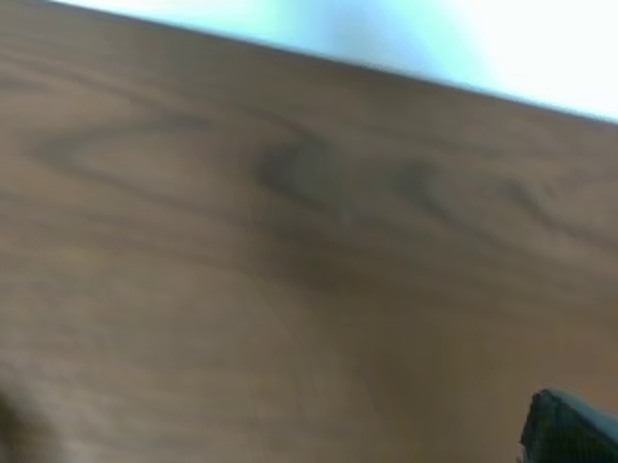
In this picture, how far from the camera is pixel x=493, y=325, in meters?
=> Depth: 0.385 m.
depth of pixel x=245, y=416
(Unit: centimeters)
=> That's 32.6 cm.
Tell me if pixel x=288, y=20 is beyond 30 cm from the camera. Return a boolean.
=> true
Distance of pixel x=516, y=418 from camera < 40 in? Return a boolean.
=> true
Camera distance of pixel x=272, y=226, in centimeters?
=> Roughly 36.4 cm.
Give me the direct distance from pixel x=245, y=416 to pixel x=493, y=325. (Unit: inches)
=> approx 6.5 in
